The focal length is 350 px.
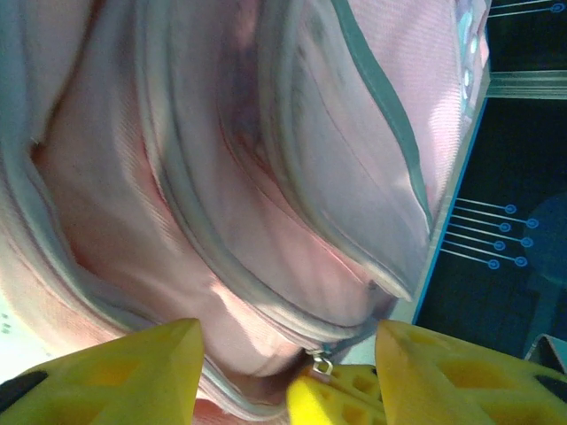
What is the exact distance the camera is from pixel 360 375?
0.170 m

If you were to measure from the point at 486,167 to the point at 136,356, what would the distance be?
0.772m

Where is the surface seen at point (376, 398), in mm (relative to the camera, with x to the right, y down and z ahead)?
(43, 87, 159)

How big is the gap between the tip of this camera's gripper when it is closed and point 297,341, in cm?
5.6

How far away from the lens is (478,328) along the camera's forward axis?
0.625 meters

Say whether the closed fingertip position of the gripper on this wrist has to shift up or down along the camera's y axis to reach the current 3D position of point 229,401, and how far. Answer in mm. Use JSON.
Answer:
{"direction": "down", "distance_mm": 40}

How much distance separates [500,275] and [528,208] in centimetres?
13.6

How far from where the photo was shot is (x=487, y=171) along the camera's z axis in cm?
68.9

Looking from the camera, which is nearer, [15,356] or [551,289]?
[15,356]

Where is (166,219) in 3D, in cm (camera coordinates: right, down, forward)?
(-3.6, 0.2, 10.5)

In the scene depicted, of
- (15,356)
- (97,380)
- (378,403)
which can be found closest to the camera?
(97,380)

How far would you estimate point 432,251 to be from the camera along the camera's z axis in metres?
0.636

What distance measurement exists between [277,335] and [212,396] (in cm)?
3.3

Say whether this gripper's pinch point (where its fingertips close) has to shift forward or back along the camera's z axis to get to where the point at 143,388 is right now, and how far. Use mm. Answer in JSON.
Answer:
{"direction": "back", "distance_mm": 34}

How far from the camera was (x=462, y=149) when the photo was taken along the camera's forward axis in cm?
63.7

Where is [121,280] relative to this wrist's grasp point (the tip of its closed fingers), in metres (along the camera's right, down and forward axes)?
(-0.053, -0.013, 0.016)

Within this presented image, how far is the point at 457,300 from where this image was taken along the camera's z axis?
0.655 meters

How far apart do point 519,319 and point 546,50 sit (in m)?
0.478

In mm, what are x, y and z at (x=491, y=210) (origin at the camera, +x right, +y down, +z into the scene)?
(405, -3, 666)

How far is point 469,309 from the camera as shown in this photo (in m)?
0.640

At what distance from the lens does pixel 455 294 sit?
25.95 inches

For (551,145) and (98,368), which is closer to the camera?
(98,368)

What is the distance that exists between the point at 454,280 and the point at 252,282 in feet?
2.151

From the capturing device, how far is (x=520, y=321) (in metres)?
0.595

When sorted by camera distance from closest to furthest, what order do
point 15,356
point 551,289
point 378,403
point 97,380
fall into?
point 97,380, point 15,356, point 378,403, point 551,289

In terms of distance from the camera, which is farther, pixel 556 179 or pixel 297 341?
pixel 556 179
